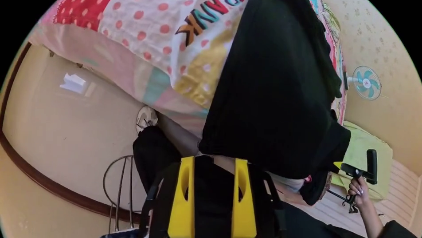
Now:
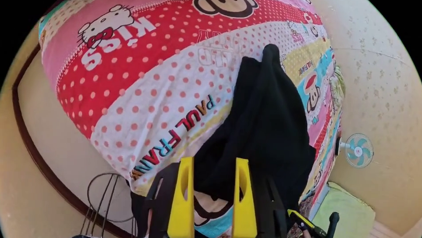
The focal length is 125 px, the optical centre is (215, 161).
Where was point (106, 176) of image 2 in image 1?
[119, 162]
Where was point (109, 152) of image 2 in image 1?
[142, 5]
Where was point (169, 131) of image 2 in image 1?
out of view
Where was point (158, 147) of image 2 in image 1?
out of view
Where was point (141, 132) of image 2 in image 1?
out of view
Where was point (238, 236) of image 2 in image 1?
on the gripper
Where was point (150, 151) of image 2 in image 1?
out of view
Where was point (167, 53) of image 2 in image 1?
out of view
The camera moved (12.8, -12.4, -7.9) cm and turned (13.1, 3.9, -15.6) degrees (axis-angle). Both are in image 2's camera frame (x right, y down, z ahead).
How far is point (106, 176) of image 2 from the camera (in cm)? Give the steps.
Same point in image 1: (119, 162)
Lens distortion: too large to triangulate
Depth by eye ≈ 67.5 cm
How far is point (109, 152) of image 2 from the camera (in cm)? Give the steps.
Same point in image 1: (142, 5)
Lens distortion: too large to triangulate
Depth by eye ≈ 14.7 cm
